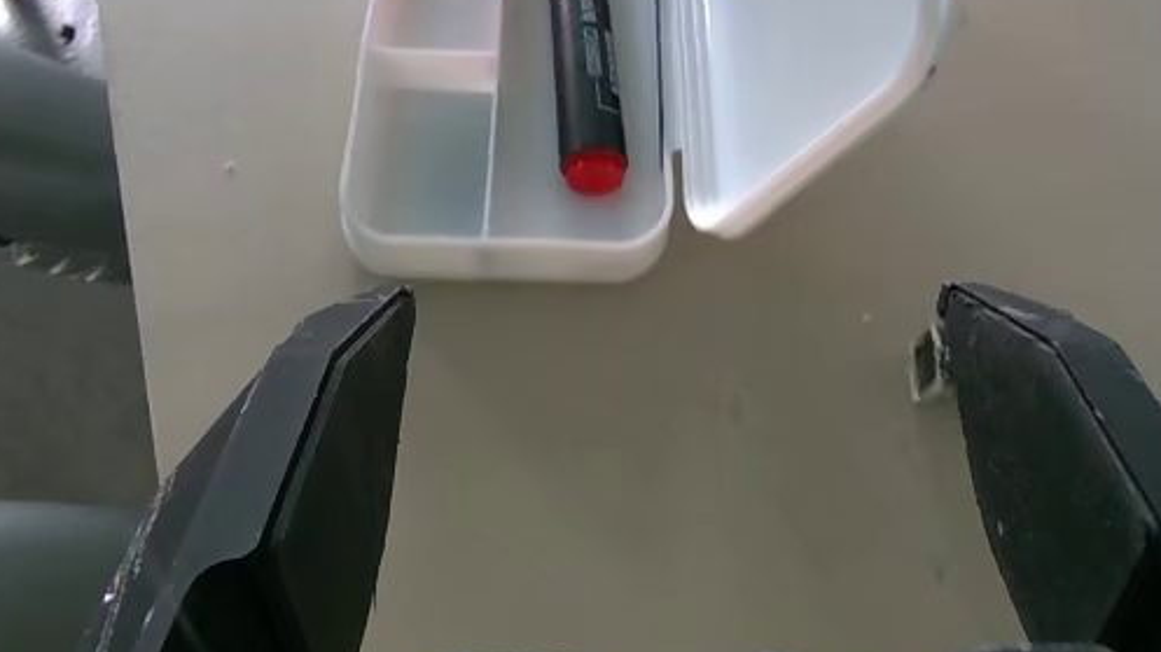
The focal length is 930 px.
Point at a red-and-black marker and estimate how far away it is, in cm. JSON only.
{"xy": [587, 22], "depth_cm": 26.9}
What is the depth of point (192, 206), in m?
0.250
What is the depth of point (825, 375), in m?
0.237
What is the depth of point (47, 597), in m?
0.349
